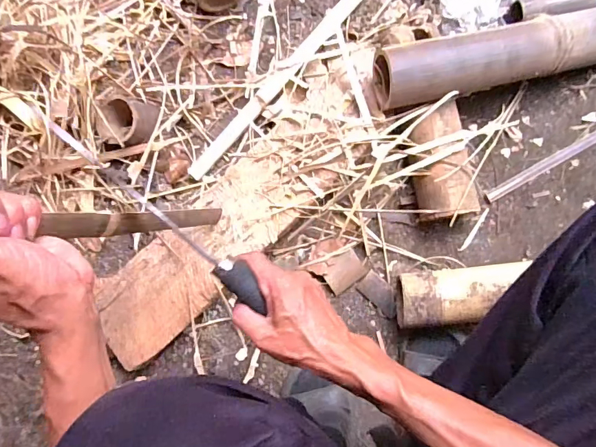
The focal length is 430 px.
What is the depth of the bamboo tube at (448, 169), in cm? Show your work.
Endpoints: (429, 113), (453, 218)
Physical span ≈ 15.8 cm
Apparent span = sqrt((453 - 429)^2 + (218 - 113)^2) = 108 px
Depth = focal length * physical span / apparent span = 430 * 15.8 / 108 = 62.9 cm
